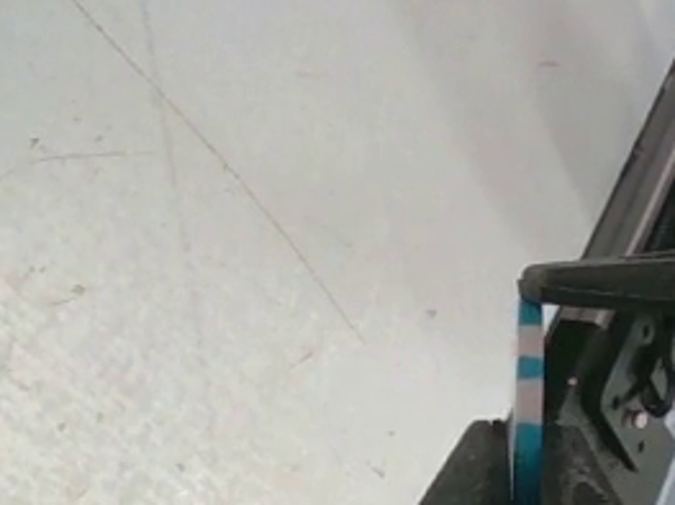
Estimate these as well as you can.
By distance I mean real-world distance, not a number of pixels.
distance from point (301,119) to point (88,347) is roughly 3.8in
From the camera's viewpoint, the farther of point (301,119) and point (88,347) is point (301,119).
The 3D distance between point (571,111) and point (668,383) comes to 6.0in.
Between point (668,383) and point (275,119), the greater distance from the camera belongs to point (668,383).
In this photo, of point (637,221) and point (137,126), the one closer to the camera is point (137,126).
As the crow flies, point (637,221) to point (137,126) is 11.4in.
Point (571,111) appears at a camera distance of 18.1in.
